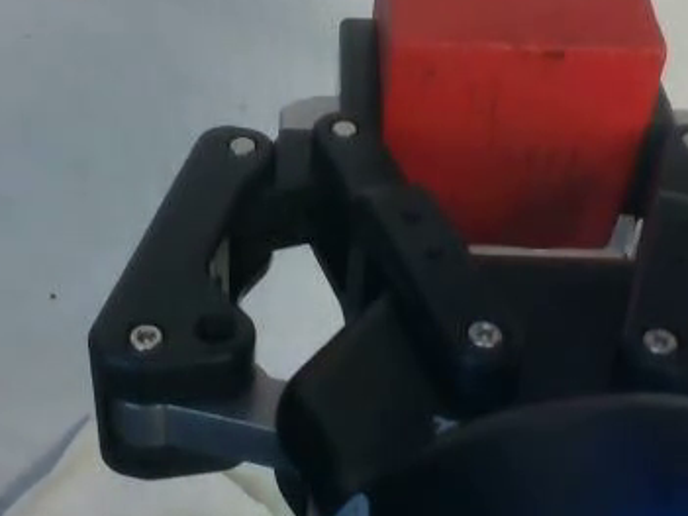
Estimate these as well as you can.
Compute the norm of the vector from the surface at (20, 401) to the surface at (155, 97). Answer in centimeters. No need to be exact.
About 21 cm, straight-line.
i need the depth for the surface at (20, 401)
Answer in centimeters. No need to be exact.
Maybe 62 cm.
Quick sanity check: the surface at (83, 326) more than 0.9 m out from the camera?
No.
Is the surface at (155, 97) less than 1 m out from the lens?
Yes.
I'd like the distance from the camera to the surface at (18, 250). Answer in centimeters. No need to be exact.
About 55 cm from the camera.
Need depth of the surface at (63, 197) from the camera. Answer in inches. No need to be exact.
21 in or so.
